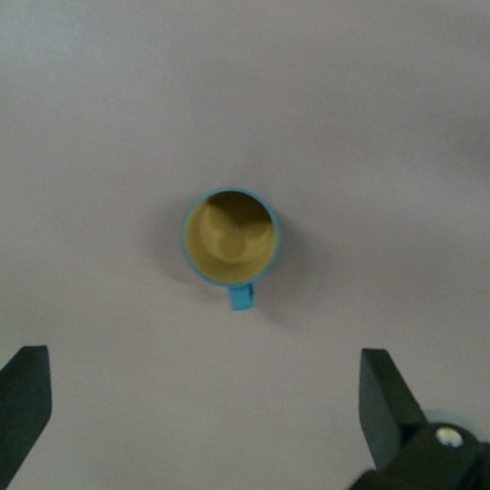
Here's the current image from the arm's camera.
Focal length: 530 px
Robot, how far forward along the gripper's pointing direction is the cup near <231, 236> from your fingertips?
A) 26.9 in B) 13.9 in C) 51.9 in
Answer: B)
